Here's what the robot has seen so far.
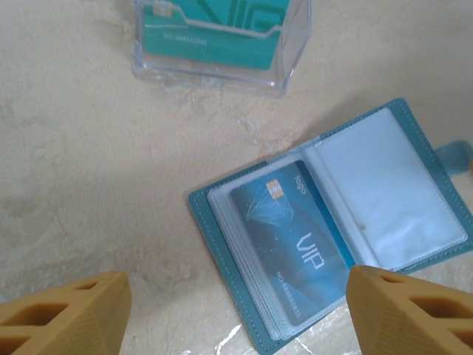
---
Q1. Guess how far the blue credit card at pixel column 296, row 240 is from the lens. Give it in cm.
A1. 17.4cm

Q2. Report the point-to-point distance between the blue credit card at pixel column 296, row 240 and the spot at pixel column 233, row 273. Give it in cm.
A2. 4.2cm

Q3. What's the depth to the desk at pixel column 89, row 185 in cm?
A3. 16.5cm

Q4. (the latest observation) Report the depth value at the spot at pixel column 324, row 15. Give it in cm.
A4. 24.4cm

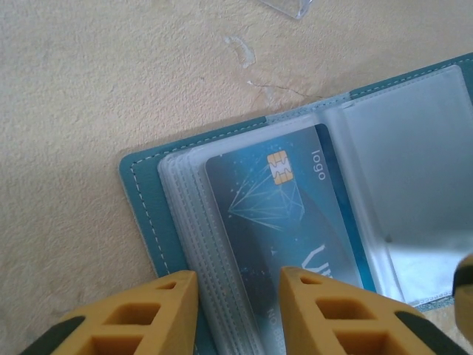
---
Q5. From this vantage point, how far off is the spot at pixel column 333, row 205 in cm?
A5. 11.1cm

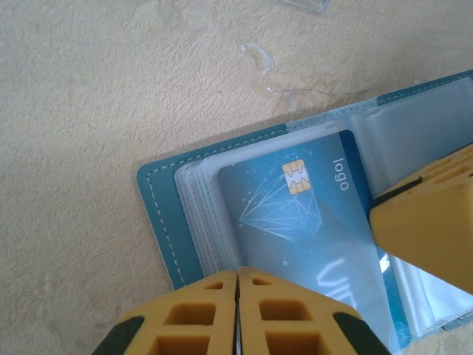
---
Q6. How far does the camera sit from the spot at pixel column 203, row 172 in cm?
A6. 9.4cm

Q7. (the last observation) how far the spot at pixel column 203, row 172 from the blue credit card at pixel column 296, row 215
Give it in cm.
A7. 3.5cm

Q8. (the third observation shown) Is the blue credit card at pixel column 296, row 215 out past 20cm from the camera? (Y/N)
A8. N

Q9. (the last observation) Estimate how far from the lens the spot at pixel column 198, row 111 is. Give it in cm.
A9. 10.4cm

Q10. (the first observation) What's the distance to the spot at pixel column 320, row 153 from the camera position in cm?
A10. 19.4cm

